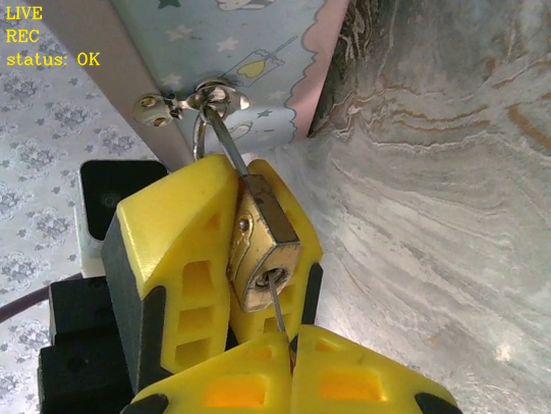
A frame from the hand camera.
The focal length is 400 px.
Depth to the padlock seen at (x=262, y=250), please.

95mm

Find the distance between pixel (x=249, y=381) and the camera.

72mm

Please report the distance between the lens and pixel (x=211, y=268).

105mm

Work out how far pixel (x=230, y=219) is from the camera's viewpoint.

106mm

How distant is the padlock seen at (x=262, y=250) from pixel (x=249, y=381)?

31mm

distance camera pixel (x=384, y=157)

143mm

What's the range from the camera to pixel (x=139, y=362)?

104mm

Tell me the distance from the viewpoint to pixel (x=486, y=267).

105mm

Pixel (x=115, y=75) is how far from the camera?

102mm

